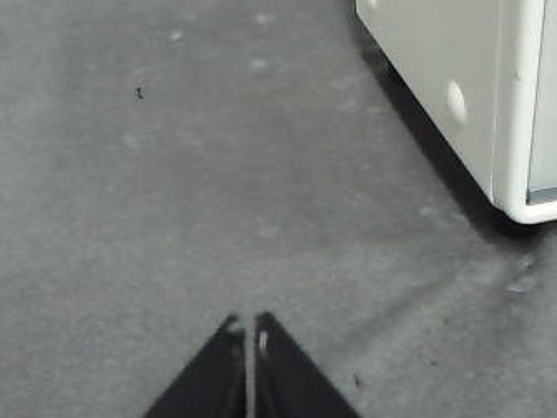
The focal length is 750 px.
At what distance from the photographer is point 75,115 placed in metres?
0.448

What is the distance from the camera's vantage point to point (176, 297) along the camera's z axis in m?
0.310

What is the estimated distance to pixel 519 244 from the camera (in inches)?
12.32

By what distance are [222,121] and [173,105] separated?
4.0 centimetres

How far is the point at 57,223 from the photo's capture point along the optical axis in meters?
0.361

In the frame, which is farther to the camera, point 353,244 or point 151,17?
point 151,17

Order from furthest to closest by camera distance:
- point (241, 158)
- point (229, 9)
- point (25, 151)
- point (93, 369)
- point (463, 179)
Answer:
point (229, 9) → point (25, 151) → point (241, 158) → point (463, 179) → point (93, 369)

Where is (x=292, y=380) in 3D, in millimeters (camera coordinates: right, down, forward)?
(2, 21, 96)

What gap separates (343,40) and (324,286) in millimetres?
233

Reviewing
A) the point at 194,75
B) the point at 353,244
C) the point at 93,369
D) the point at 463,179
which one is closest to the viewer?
the point at 93,369

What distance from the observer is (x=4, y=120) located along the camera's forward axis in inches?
17.89

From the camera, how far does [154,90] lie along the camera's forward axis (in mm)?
463

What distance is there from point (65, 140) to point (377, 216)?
19.2 cm

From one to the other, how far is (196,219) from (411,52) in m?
0.127

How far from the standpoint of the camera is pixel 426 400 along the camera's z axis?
0.258 metres

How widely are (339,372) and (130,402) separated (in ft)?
0.244

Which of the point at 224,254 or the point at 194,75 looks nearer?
the point at 224,254

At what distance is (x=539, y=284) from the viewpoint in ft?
0.967

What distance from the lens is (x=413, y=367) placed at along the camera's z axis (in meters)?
0.270

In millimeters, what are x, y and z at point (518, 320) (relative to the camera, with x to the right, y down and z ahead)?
(87, 40, 281)

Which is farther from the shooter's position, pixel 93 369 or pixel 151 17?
pixel 151 17

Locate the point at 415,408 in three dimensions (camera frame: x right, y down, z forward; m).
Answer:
(0.045, 0.065, 0.255)

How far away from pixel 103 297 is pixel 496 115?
0.172 m
